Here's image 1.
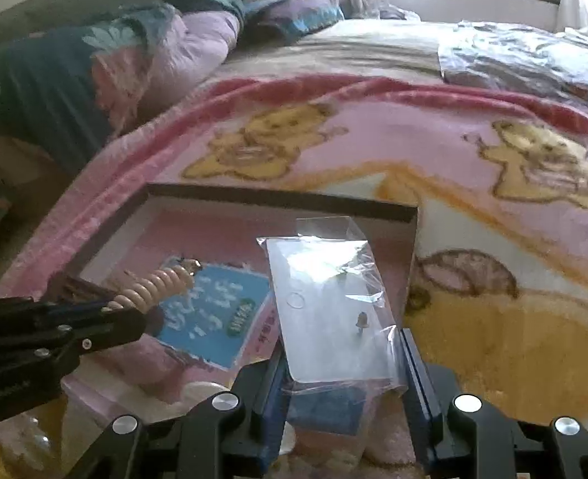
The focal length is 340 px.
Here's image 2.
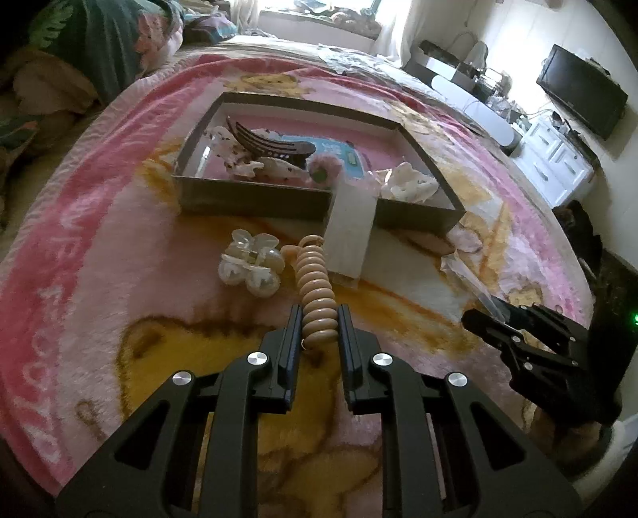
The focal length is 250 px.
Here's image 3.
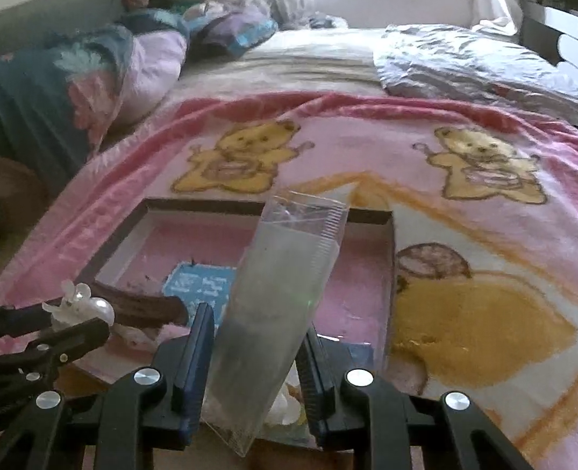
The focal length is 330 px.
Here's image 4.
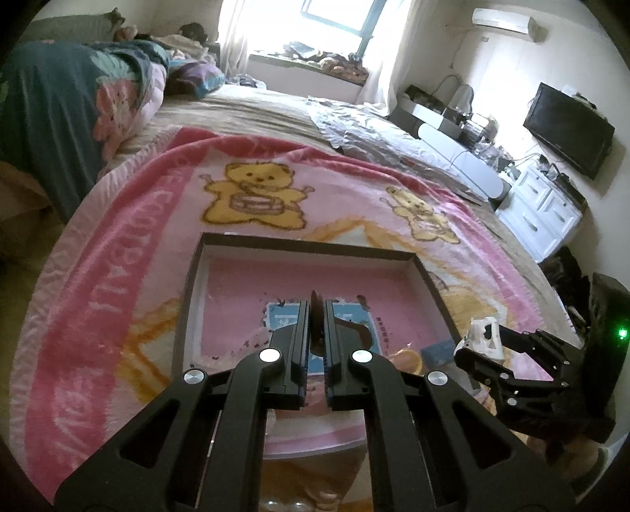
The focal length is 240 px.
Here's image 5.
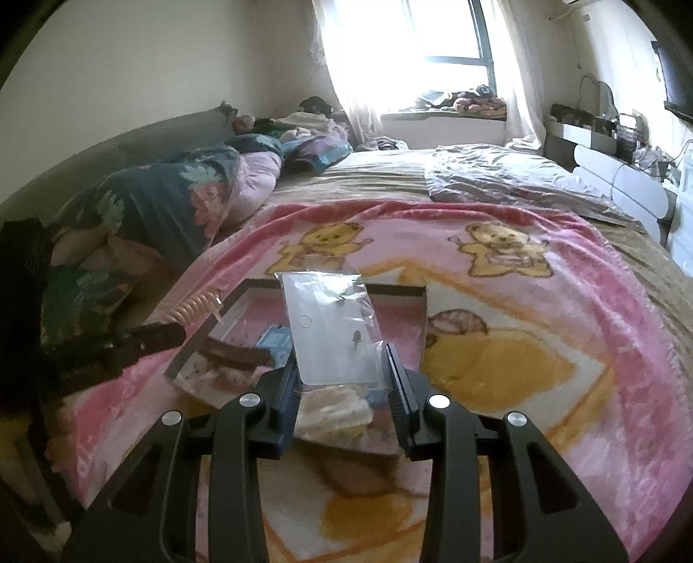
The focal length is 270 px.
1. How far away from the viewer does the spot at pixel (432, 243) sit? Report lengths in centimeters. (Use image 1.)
26.3
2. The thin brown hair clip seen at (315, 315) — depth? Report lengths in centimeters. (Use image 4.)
11.1
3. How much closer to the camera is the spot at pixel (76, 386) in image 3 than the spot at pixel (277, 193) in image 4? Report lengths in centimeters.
17.9
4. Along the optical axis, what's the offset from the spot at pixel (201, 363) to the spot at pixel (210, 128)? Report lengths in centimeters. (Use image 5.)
123.4
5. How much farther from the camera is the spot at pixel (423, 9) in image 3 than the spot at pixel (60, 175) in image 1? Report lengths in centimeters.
153.7
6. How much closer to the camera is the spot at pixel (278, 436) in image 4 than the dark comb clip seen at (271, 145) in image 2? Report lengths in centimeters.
7.1
